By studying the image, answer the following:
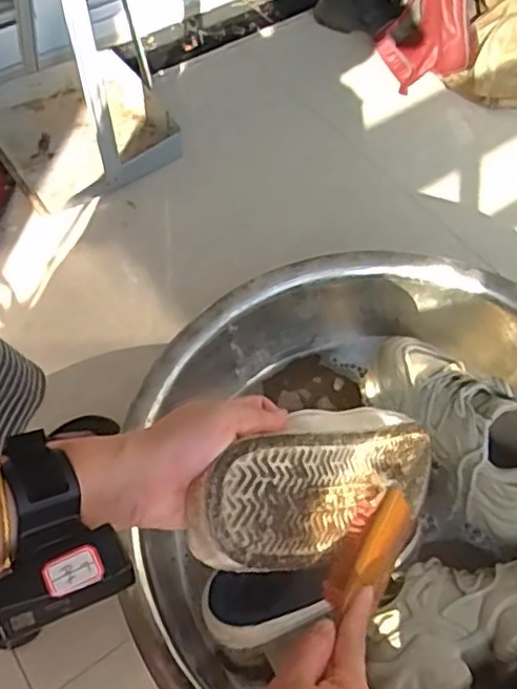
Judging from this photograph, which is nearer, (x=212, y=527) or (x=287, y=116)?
(x=212, y=527)

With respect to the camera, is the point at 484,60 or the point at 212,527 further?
the point at 484,60

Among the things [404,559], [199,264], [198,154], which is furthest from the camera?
[198,154]

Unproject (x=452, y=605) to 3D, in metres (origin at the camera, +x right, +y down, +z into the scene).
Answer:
(0.192, 0.259, 0.670)

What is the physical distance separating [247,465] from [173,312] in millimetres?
588

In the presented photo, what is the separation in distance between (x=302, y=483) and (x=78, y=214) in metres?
0.748

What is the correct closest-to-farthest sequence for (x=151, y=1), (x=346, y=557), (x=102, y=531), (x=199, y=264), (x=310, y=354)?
(x=102, y=531) < (x=346, y=557) < (x=310, y=354) < (x=199, y=264) < (x=151, y=1)

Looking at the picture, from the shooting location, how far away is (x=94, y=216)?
3.483 ft

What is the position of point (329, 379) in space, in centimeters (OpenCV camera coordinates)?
(9.1, 4.5, 86.4)

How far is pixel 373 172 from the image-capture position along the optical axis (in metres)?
1.153

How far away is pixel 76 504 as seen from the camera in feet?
1.258

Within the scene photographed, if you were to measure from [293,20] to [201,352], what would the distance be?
902 mm

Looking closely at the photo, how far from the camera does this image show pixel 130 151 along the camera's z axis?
116.3cm

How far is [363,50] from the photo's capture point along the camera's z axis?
1291 millimetres

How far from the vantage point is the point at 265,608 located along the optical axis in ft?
2.199

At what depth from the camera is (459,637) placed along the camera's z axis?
653 mm

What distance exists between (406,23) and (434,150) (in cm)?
27.8

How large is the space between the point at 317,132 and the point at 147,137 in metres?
0.306

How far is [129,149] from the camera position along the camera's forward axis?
1167 millimetres

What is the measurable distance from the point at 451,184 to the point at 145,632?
85.3 centimetres

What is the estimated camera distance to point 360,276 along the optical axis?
81.4 centimetres

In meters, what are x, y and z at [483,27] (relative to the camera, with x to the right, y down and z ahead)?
(0.421, -0.592, 1.232)

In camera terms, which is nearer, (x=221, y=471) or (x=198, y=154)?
(x=221, y=471)
